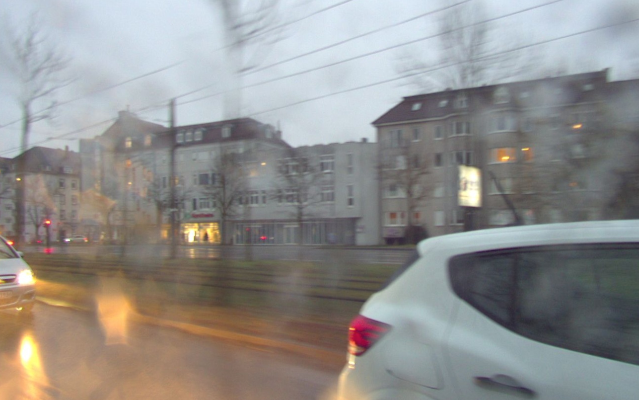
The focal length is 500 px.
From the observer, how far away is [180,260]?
25.5 m

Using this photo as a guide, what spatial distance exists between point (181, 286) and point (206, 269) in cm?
642

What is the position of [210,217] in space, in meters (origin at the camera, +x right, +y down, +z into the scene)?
(-15.05, 2.39, 68.38)

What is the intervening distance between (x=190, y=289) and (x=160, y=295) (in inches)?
54.0

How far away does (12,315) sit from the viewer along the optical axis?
9228mm

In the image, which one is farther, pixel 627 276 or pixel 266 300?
pixel 266 300

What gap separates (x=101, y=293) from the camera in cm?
1082

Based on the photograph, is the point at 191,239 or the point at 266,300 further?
the point at 191,239

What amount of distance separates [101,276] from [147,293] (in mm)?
6947

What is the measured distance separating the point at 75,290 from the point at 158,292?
6.93ft

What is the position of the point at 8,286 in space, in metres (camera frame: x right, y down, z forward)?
(-6.05, 1.65, 9.64)

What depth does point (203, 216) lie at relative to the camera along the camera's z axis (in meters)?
69.0

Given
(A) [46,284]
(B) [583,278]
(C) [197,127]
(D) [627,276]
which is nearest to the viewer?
(D) [627,276]

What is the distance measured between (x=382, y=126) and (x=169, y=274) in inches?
1571

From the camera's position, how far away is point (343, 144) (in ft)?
177

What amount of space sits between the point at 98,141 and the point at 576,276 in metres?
83.5

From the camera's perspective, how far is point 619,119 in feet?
80.7

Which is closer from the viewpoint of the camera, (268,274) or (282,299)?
(282,299)

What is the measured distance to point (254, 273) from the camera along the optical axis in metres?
16.9

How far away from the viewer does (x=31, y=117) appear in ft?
49.3

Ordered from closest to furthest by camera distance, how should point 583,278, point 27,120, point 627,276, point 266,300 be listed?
point 627,276, point 583,278, point 266,300, point 27,120

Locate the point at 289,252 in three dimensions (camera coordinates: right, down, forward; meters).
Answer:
(-0.19, 0.31, 3.00)

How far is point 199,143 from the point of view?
69.7 meters
